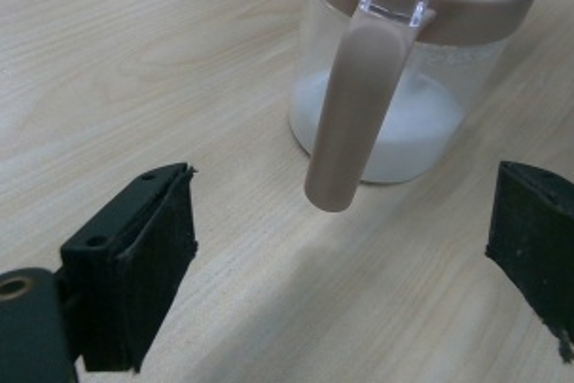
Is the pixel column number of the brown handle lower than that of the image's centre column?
No.
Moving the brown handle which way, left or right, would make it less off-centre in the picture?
Left.
